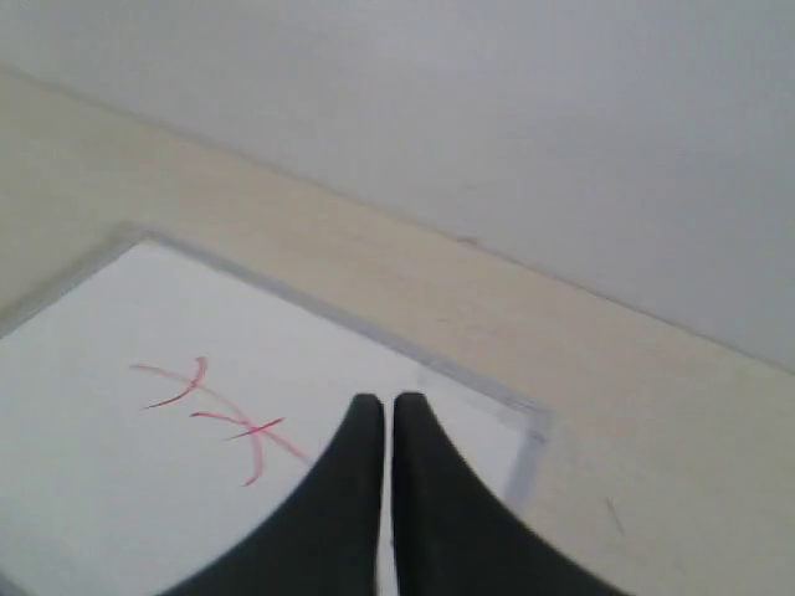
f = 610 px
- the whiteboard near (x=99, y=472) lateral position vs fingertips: Left by 19 cm.
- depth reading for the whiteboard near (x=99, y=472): 40 cm.
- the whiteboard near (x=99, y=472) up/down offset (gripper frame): Down by 19 cm.
